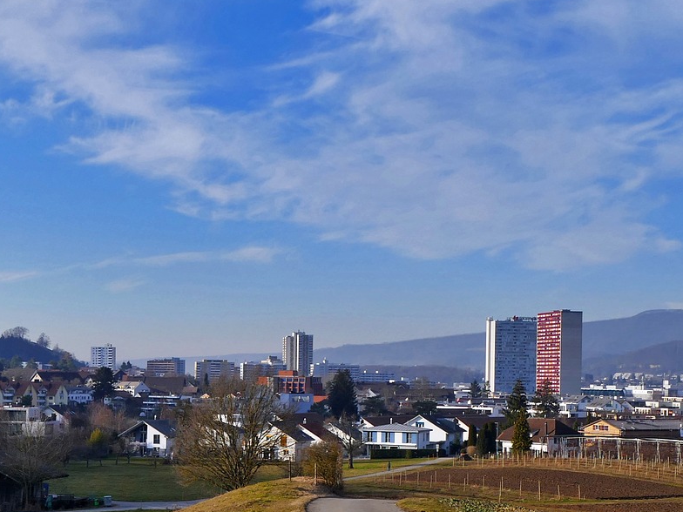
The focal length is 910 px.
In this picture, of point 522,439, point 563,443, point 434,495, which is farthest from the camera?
point 563,443

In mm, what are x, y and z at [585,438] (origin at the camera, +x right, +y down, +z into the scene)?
(19588, 15063, 79103)

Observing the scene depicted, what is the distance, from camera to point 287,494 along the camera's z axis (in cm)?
3129

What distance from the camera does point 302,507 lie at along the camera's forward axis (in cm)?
2579

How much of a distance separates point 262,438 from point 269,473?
17276 millimetres

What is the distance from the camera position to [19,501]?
4523 centimetres

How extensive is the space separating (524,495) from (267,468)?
26392 millimetres

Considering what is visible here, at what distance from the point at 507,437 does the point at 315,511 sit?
55.6m

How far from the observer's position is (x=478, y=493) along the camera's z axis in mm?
43115

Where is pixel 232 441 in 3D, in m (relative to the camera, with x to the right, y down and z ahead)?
(-5.09, 8.58, 41.81)

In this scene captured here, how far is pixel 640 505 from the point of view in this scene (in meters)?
41.3

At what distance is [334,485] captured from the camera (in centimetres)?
3699

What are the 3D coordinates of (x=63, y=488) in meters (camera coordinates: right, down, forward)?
(-16.64, 13.98, 52.60)

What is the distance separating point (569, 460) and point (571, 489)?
20381mm

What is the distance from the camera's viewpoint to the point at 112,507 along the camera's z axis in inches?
1732

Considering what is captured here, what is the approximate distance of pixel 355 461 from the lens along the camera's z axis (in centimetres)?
7337

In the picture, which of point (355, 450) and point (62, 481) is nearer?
point (62, 481)

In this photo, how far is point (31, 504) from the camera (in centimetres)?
4516

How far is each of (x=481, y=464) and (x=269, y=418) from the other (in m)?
24.4

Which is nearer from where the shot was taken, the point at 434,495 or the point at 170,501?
the point at 434,495

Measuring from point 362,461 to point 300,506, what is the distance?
49.0 m

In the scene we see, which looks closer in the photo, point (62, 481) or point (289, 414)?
point (62, 481)

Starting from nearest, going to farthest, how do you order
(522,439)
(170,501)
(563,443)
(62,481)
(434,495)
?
(434,495) < (170,501) < (62,481) < (522,439) < (563,443)
